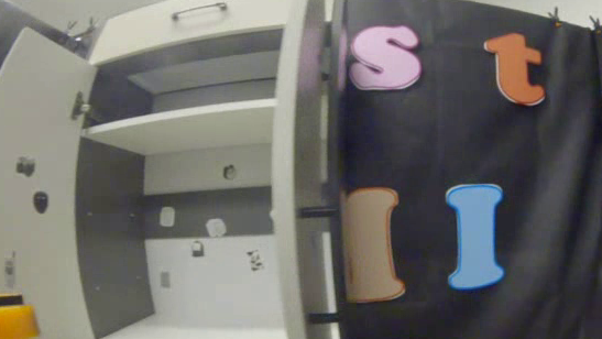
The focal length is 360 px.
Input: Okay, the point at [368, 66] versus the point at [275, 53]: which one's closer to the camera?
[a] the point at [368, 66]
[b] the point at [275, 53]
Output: [b]
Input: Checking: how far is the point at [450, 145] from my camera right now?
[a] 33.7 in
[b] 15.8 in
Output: [a]
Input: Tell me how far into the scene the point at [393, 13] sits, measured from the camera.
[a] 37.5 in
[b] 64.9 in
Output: [a]
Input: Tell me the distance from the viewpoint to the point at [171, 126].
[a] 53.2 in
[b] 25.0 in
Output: [b]
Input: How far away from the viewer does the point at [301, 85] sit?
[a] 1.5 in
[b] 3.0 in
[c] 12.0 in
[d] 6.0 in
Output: [c]
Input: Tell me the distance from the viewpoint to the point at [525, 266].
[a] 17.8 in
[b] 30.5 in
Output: [b]
